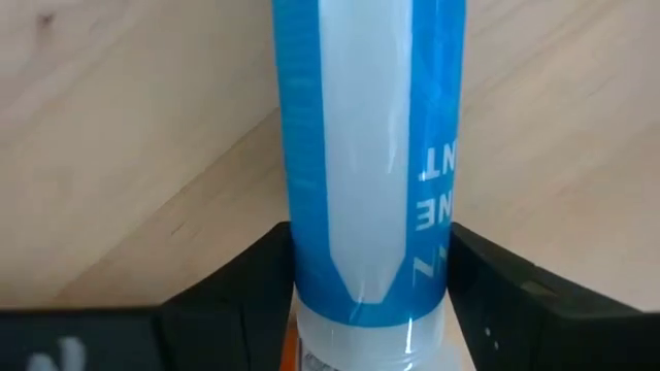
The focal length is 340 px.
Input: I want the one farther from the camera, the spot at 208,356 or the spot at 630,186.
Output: The spot at 630,186 is the farther one.
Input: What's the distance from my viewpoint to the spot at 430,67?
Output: Maybe 6 centimeters.
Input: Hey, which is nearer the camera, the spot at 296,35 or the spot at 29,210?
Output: The spot at 296,35, it seems.
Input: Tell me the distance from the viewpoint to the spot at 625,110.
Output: I'd estimate 12 centimeters.
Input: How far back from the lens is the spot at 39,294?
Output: About 12 centimeters.
